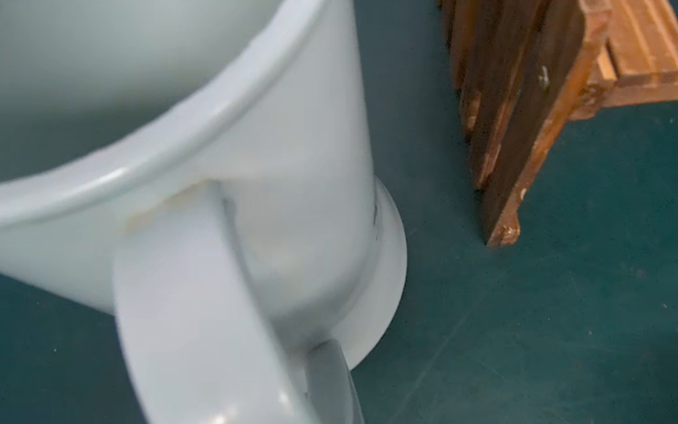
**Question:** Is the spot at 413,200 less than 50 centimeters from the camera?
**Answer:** Yes.

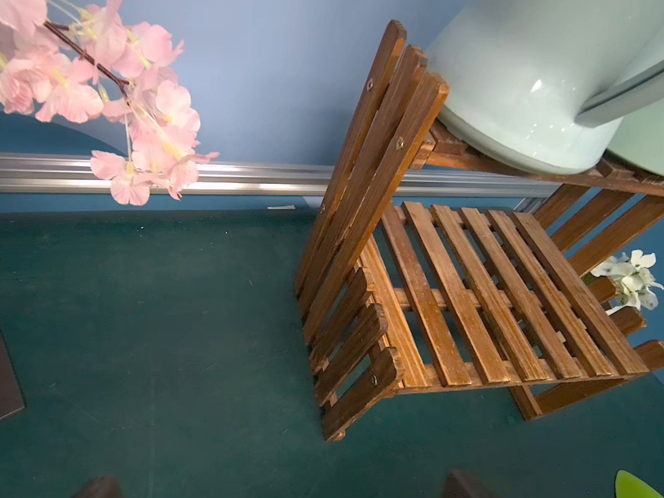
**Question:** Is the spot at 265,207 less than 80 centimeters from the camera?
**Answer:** Yes.

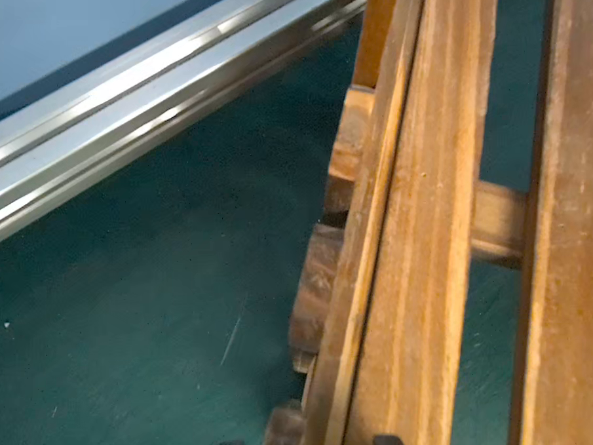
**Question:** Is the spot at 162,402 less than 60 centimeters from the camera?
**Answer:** Yes.

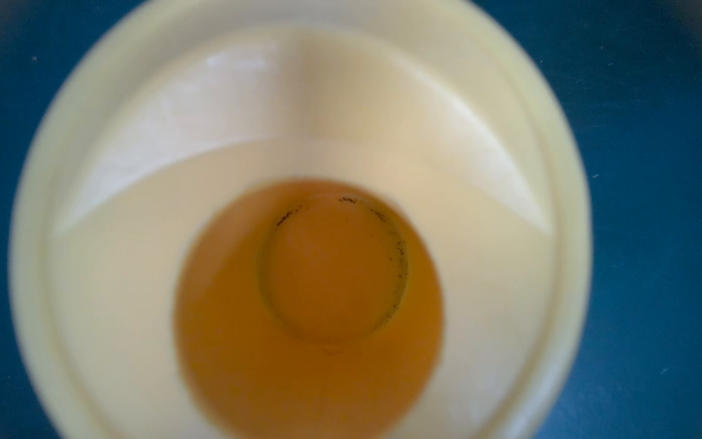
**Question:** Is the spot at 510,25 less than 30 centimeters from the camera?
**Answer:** Yes.

